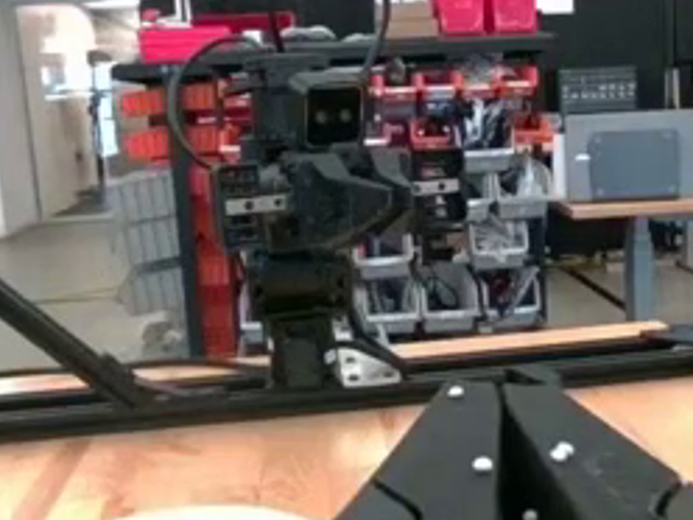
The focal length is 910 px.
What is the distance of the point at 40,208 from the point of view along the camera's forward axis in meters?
5.075

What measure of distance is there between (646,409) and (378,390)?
0.218 metres

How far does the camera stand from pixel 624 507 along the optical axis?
2.61 inches

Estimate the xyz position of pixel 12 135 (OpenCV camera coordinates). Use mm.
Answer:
(-1796, -674, 4978)

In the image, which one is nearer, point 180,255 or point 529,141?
point 529,141

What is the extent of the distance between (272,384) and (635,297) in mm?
1996

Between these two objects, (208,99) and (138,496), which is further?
(208,99)

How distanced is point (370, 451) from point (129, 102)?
2097 millimetres

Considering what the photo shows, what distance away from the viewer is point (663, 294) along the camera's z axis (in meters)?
3.492

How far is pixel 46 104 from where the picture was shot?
5.054 metres

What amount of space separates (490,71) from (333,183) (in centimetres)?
171.8

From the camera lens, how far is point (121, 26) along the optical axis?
4.951 m

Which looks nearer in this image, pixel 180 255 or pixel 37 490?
pixel 37 490

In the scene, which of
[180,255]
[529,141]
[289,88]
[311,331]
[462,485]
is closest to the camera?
[462,485]

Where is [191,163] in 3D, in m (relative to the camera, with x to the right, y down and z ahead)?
(-0.396, -0.250, 2.355)

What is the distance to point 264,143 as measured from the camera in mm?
611

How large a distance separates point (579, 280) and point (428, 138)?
1.641 meters

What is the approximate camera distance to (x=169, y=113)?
239.0 cm

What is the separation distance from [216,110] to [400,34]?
1.718ft

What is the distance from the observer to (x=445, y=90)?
2193 mm

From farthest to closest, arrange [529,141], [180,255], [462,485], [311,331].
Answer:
1. [180,255]
2. [529,141]
3. [311,331]
4. [462,485]

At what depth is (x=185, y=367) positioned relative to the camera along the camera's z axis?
0.841m

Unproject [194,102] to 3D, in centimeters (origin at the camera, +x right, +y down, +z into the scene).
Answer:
(-39.9, -41.9, 241.2)
